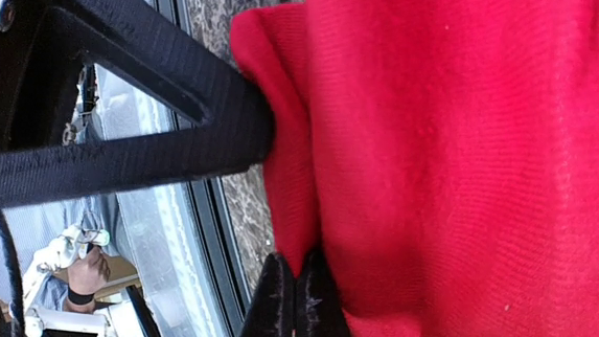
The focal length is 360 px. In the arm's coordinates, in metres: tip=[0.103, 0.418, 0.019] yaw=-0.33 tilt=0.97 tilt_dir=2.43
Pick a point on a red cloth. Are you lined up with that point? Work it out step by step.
Red cloth: at (446, 82)
Going straight down, the gripper lands at: (326, 259)
Gap right in the picture ≈ 0.027 m
Gap up in the picture ≈ 0.046 m
Picture right, in the arm's axes = (cos(yaw), sin(yaw)) = (cos(-0.33), sin(-0.33)) = (0.946, -0.324)
Picture up, in the arm's axes = (-sin(yaw), cos(yaw)) = (0.324, 0.946)
Move = gap right × picture right + gap up × picture up = 0.027 × (0.946, -0.324) + 0.046 × (0.324, 0.946) = (0.040, 0.035) m
Goal = tip + move = (0.103, 0.418) + (0.040, 0.035) = (0.143, 0.453) m
Distance to move = √(0.040² + 0.035²) = 0.053 m
Lined up (within 0.02 m)? 0.053 ≥ 0.02, so no
